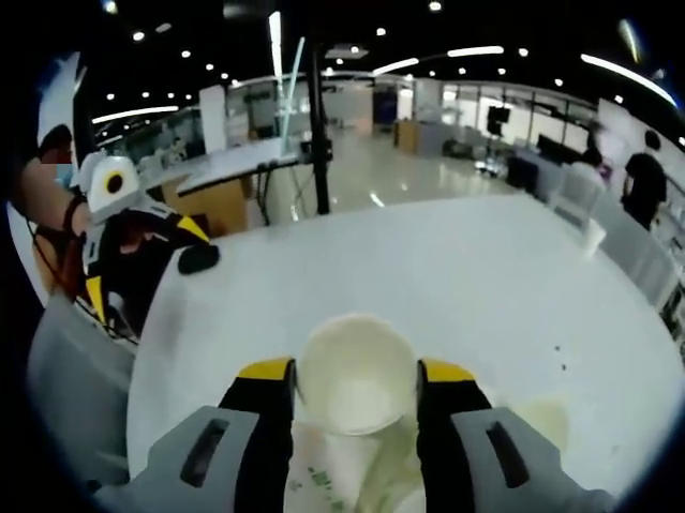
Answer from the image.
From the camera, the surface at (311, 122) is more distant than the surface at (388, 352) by 15.5 inches.
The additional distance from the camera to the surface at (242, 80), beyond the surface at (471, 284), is 138.9 inches.
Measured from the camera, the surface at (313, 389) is 4.0 inches away.
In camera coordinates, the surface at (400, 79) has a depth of 163.2 inches.
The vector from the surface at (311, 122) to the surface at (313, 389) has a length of 23.2 inches.
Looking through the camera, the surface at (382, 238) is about 17.2 inches away.
